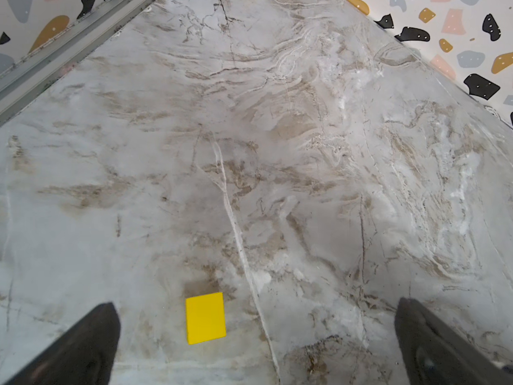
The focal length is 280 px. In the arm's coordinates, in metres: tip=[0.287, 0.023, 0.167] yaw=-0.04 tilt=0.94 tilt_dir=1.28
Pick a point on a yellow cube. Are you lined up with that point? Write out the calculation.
Yellow cube: at (204, 307)
Where the gripper would land, going straight down: (195, 311)
Offset right in the picture: about 0.007 m
Offset up in the picture: about 0.003 m
Picture right, in the arm's axes = (cos(yaw), sin(yaw)) = (cos(-0.04), sin(-0.04)) = (0.999, -0.040)
Picture up, in the arm's axes = (-sin(yaw), cos(yaw)) = (0.040, 0.999)
Move = offset right * picture right + offset up * picture up = 0.007 * (0.999, -0.040) + 0.003 * (0.040, 0.999) = (0.007, 0.003) m
Goal = tip + move = (0.287, 0.023) + (0.007, 0.003) = (0.294, 0.026) m
Distance to move = sqrt(0.007^2 + 0.003^2) = 0.008 m
Lined up (within 0.02 m)? 0.008 < 0.02, so yes
